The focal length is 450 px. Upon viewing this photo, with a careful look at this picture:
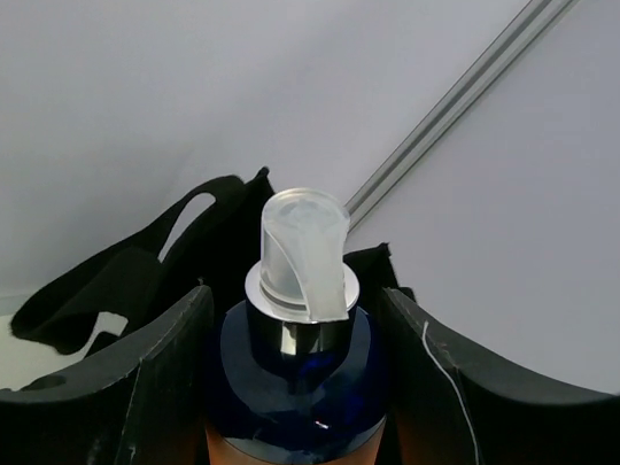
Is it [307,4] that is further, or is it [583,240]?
[583,240]

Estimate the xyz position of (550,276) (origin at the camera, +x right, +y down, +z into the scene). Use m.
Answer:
(0.285, 0.052, 0.528)

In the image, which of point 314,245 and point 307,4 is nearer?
point 314,245

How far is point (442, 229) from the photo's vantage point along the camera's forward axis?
61.6 centimetres

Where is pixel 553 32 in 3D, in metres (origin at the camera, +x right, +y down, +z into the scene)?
(0.281, -0.230, 0.518)

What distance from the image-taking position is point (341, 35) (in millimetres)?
407

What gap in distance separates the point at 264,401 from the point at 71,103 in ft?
0.99

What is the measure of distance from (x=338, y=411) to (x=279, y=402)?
0.01m

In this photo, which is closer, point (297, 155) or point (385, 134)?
point (297, 155)

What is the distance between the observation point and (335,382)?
105 mm

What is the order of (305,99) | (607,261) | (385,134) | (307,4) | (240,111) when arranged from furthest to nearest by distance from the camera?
(385,134) > (607,261) > (305,99) > (240,111) > (307,4)

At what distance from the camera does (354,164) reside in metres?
0.61

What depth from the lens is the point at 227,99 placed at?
398mm

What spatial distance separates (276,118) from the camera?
45.2 cm

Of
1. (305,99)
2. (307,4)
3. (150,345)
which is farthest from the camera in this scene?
(305,99)

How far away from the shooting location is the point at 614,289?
0.49 meters

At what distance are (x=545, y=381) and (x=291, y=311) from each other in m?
0.05

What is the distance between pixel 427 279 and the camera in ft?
2.08

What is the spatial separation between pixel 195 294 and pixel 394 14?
1.233 ft

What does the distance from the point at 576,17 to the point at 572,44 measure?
0.03 metres

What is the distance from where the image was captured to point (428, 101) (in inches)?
22.64

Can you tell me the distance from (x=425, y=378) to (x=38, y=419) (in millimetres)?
74

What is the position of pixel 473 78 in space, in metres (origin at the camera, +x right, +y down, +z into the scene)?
(0.204, -0.192, 0.562)
